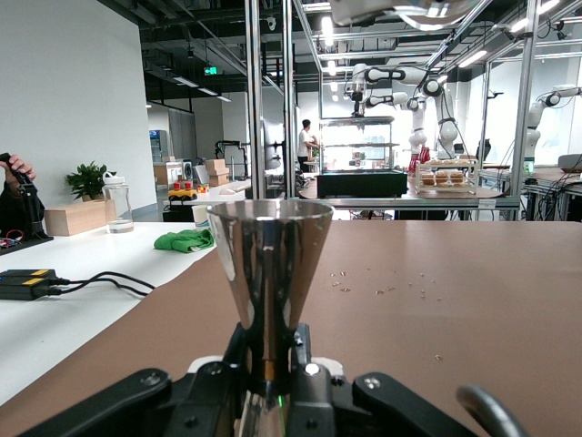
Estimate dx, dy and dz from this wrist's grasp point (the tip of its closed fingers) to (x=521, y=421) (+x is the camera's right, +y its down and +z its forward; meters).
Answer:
(0.225, 0.126, 0.165)

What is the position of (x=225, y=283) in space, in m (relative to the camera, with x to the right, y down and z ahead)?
(-0.135, 0.122, 0.704)

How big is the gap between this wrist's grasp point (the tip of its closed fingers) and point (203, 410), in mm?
69

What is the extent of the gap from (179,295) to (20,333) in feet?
0.787

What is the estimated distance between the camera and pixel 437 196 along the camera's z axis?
1.875 metres

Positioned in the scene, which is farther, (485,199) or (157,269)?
(485,199)

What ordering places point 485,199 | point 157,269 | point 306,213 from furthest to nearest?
point 485,199, point 157,269, point 306,213

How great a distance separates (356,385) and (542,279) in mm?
734

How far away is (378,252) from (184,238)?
0.542m

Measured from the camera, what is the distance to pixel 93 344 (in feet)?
1.592

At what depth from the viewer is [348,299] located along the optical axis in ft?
2.006

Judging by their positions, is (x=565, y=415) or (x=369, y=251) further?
(x=369, y=251)

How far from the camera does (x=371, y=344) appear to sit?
18.53 inches

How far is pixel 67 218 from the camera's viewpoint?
3.923 feet

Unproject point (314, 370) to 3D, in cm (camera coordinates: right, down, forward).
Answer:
(0.7, 5.1, 12.0)

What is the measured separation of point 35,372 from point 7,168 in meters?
0.932

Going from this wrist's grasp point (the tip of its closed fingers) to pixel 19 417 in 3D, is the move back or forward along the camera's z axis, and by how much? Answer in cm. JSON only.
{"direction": "forward", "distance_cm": 18.8}

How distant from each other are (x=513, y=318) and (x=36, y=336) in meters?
0.723

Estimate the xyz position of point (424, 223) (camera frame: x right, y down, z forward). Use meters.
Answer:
(0.447, 0.004, 1.206)

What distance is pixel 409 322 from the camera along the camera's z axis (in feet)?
1.723

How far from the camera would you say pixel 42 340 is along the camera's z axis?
20.35 inches

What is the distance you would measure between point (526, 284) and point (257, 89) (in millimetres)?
995

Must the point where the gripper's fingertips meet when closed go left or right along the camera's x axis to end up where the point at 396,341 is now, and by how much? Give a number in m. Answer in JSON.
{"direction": "right", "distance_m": 0.150}

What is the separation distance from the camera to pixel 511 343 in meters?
0.462

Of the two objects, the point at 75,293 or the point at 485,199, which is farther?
the point at 485,199

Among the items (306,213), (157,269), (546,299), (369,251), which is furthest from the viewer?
(369,251)

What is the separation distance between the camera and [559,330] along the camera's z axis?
0.493 m
